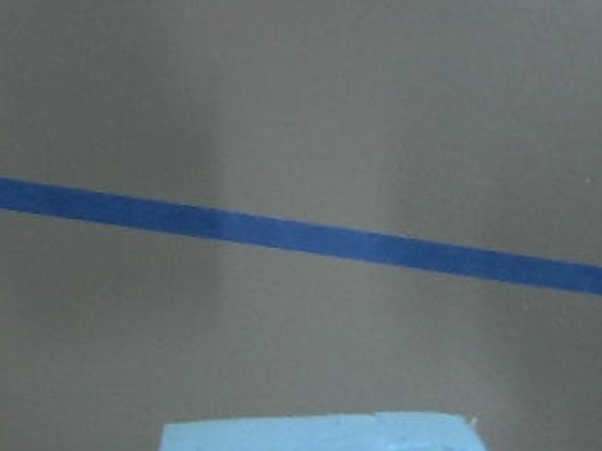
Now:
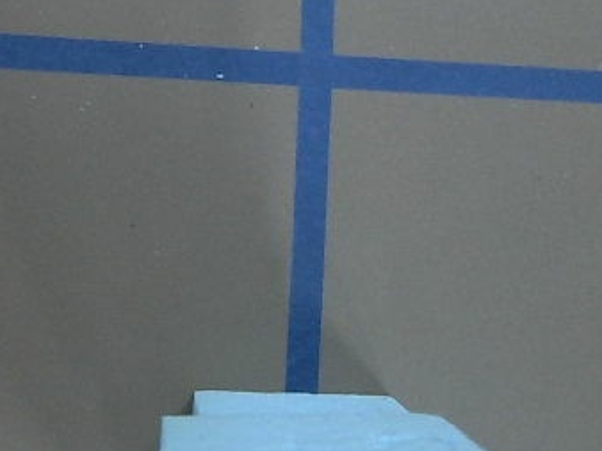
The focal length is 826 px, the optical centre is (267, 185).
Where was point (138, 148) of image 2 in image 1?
[599, 355]
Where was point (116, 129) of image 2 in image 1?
[585, 337]
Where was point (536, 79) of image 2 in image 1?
out of view
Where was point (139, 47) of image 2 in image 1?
out of view
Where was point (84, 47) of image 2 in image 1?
[569, 269]
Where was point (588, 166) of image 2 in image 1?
out of view
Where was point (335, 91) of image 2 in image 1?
out of view
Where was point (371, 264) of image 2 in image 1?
out of view
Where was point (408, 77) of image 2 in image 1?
out of view
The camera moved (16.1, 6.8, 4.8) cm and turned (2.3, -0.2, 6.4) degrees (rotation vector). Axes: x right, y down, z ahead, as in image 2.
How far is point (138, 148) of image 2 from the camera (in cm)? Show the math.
Same point in image 1: (599, 355)
Lens distortion: small
Without the rotation = (599, 355) rotated by (-2.3, 0.2, -6.4) degrees = (624, 351)
Disparity in x = 624 − 138 = 486 px
Pixels from centre = 624 − 267 = 357 px
Depth = (focal length × move right − pixels from centre × move ahead) ÷ disparity = (826 × 16.1 − 357 × 4.8) ÷ 486 = (13298.6 − 1713.6) ÷ 486 = 11585 ÷ 486 = 23.8 cm
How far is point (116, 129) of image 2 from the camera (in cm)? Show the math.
Same point in image 1: (585, 337)
Lens distortion: small
Without the rotation = (585, 337) rotated by (-2.3, 0.2, -6.4) degrees = (608, 335)
Disparity in x = 608 − 116 = 492 px
Pixels from centre = 608 − 267 = 341 px
Depth = (focal length × move right − pixels from centre × move ahead) ÷ disparity = (826 × 16.1 − 341 × 4.8) ÷ 492 = (13298.6 − 1636.8) ÷ 492 = 11661.8 ÷ 492 = 23.7 cm
